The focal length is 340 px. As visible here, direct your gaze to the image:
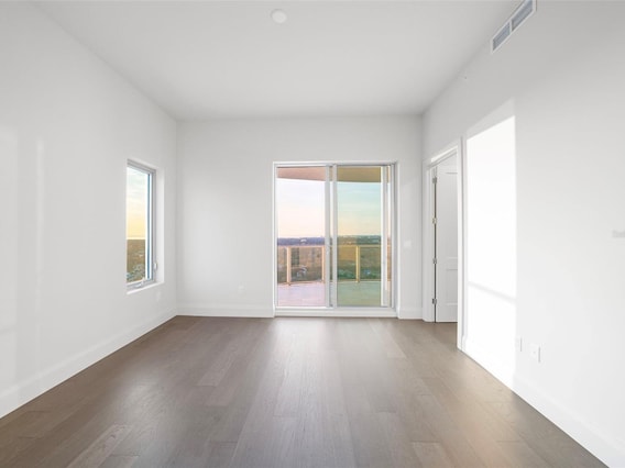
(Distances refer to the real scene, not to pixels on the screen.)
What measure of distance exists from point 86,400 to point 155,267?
8.00 feet

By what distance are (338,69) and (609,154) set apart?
2498 millimetres

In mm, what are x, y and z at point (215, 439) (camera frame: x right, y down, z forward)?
(-578, 1219, 2014)

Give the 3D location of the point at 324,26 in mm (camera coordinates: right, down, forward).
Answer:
(91, -1707, 2840)

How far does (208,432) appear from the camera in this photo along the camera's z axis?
6.86 feet

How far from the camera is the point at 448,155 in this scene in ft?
14.2

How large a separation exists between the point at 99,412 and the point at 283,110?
13.1ft

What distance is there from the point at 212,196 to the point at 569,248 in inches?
172

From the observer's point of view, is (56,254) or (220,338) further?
(220,338)

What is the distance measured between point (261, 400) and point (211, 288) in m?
2.92

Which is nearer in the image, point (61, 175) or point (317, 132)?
point (61, 175)

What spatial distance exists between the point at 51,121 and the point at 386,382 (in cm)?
345

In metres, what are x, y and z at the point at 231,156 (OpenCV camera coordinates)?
(-1.23, -1.18, 5.19)

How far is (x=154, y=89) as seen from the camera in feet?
13.3

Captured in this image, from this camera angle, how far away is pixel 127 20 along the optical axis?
2699mm

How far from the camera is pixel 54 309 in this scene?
268 cm

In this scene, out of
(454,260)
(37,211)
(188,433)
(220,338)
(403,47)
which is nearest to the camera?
(188,433)

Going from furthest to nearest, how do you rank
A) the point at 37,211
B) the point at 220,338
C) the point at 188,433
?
the point at 220,338
the point at 37,211
the point at 188,433

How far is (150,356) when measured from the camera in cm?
340

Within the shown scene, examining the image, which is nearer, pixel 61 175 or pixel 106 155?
pixel 61 175

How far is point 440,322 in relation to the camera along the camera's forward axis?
195 inches

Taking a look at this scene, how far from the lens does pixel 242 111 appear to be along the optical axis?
4800 millimetres

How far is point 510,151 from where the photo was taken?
2811 mm
